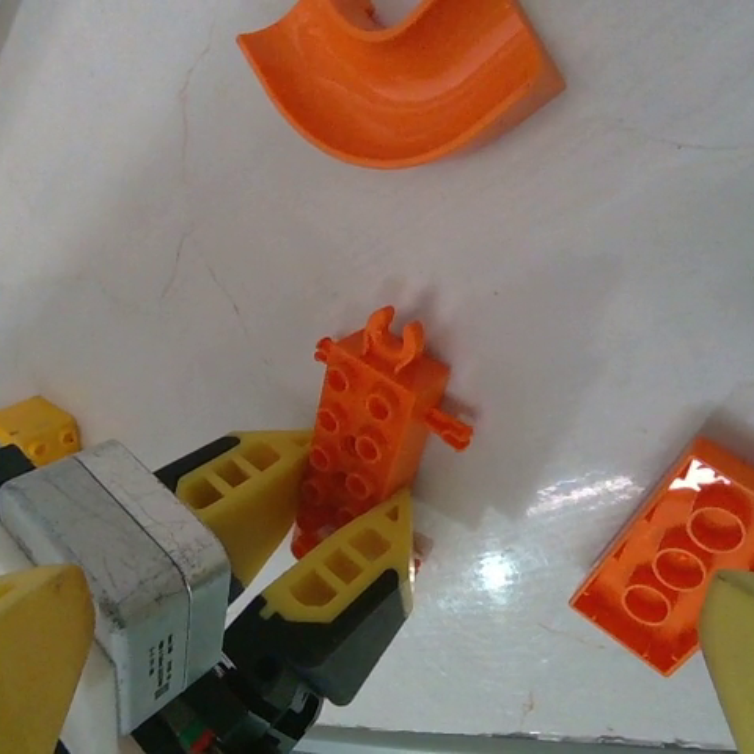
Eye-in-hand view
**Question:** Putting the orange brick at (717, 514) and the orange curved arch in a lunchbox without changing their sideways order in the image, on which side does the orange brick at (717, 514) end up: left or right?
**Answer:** right

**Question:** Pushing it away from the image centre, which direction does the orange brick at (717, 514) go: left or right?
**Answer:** right

